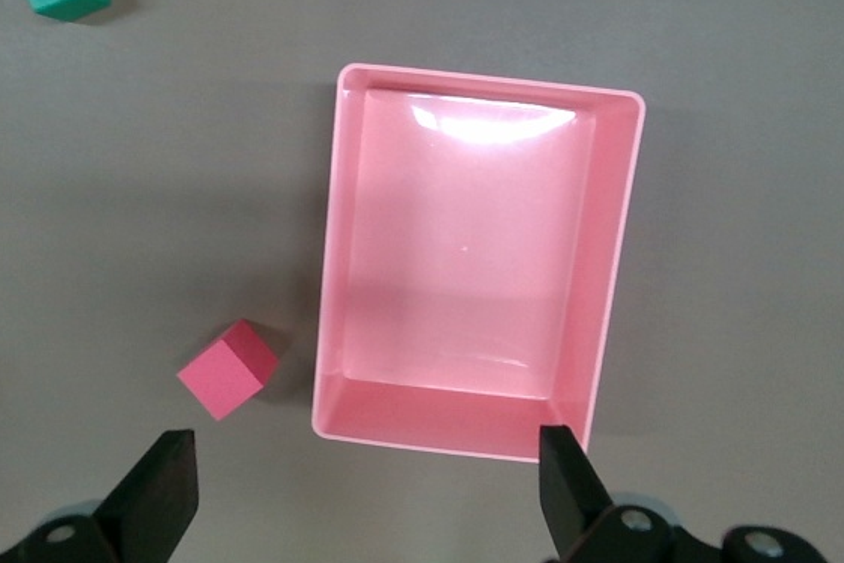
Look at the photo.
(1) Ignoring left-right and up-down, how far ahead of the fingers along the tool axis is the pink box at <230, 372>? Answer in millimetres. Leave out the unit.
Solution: 372
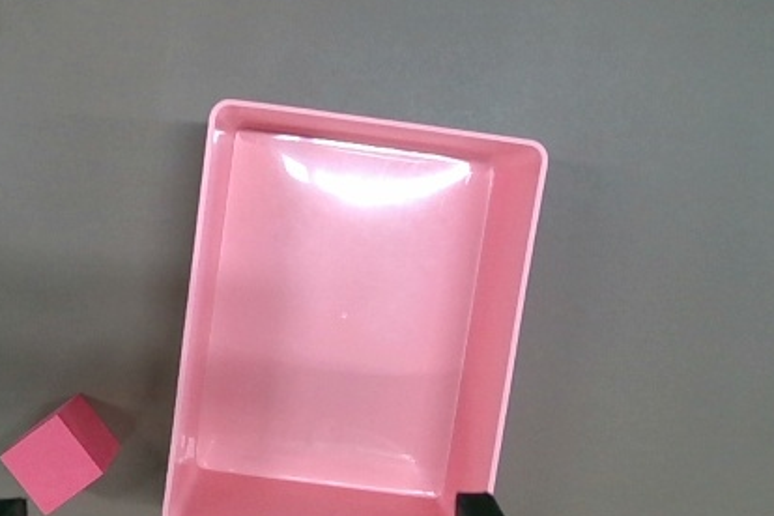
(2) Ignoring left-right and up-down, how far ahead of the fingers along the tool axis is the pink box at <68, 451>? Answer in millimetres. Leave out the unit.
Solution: 392
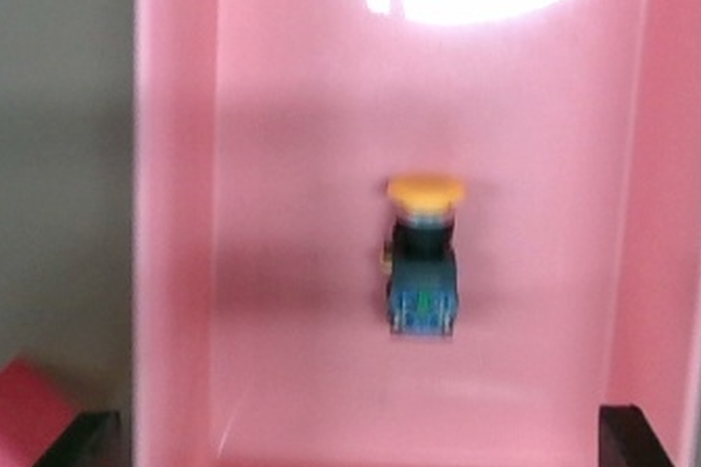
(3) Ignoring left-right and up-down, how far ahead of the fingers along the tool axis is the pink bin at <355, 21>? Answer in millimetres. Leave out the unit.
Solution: 261
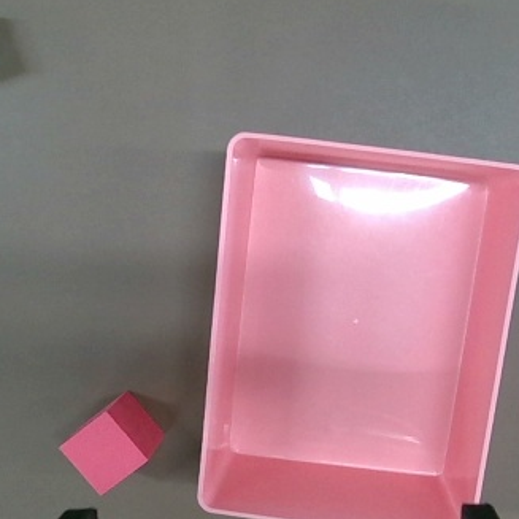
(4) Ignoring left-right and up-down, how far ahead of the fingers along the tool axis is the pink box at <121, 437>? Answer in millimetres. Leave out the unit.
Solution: 387
